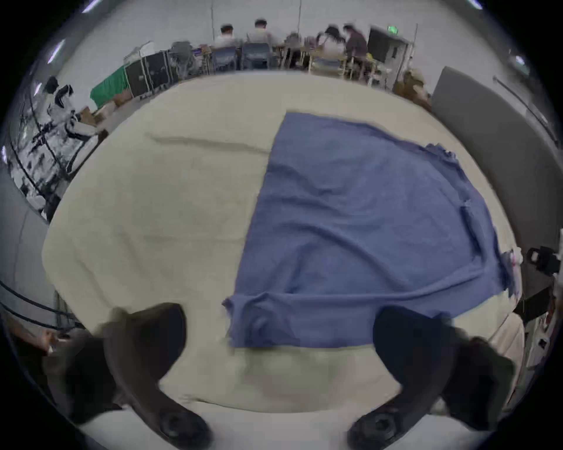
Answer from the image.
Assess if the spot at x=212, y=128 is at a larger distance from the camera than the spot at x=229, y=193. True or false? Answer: True
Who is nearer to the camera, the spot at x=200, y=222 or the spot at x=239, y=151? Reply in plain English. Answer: Of the spot at x=239, y=151 and the spot at x=200, y=222, the one nearer the lens is the spot at x=200, y=222.
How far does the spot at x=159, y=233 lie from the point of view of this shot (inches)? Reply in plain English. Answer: Judging by eye, the spot at x=159, y=233 is 8.1 inches from the camera.
